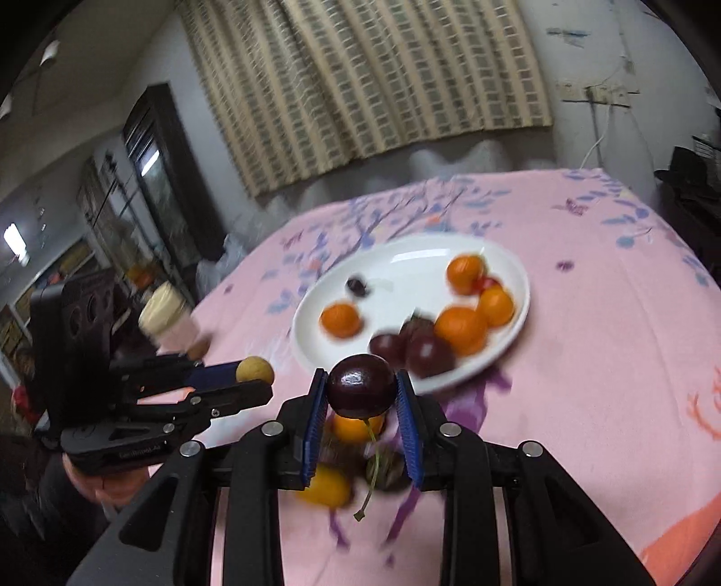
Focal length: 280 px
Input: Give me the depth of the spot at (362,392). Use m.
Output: about 0.106 m
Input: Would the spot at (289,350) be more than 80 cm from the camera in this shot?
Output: no
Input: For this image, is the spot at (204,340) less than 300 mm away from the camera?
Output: no
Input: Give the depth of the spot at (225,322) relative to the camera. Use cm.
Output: about 45.2 cm
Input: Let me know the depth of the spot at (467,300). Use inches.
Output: about 11.2 in
